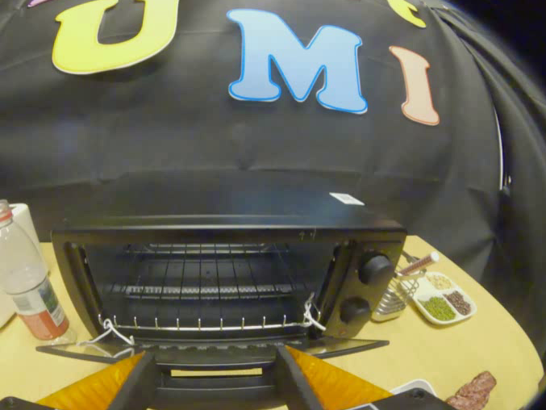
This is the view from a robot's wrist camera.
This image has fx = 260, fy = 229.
[INFO] the spot at pixel [161, 239] distance from lens: 0.19 metres.
[INFO] the spot at pixel [168, 202] depth estimate: 0.26 metres.
[INFO] depth to the spot at pixel [143, 127]: 0.48 metres.
